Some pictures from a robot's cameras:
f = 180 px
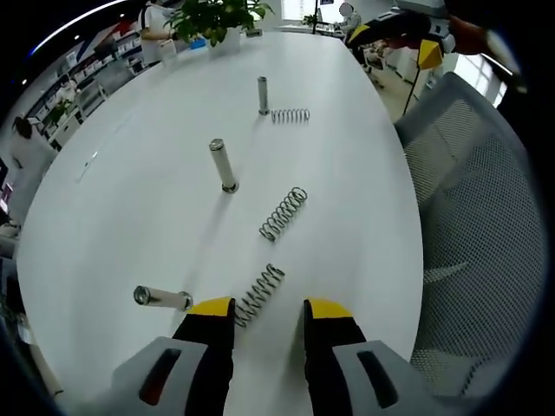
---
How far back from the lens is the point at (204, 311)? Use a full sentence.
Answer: The photo places the point at (204, 311) at a depth of 87 mm.
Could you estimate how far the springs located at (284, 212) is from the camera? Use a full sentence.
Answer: The depth of the springs located at (284, 212) is 163 mm.
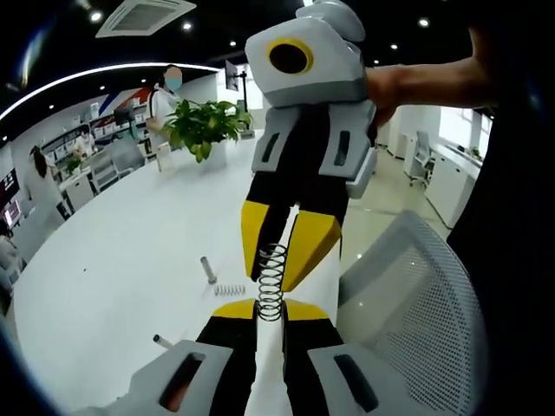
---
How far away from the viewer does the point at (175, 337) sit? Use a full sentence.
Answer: The distance between the lens and the point at (175, 337) is 204 mm.
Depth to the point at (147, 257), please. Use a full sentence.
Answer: The point at (147, 257) is at a depth of 340 mm.
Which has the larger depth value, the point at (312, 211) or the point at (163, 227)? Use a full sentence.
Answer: Looking at the point at (312, 211) and the point at (163, 227), the one further back is the point at (163, 227).
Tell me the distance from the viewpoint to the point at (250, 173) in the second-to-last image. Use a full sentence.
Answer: Looking through the camera, the point at (250, 173) in the second-to-last image is about 187 mm away.
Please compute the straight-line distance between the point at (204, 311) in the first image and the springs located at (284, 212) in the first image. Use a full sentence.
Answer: The point at (204, 311) in the first image and the springs located at (284, 212) in the first image are 105 mm apart.
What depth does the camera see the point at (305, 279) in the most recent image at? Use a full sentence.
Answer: Along the camera's viewing axis, the point at (305, 279) in the most recent image is 301 mm out.
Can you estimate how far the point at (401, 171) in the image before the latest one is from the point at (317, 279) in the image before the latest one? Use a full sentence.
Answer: The vector from the point at (317, 279) in the image before the latest one to the point at (401, 171) in the image before the latest one has a length of 177 mm.
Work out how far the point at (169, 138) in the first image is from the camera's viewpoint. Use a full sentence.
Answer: From where the picture was taken, the point at (169, 138) in the first image is about 229 mm away.
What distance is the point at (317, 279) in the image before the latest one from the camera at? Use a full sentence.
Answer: The point at (317, 279) in the image before the latest one appears at a camera distance of 136 mm.
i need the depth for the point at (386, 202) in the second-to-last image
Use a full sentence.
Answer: The depth at the point at (386, 202) in the second-to-last image is 168 mm.
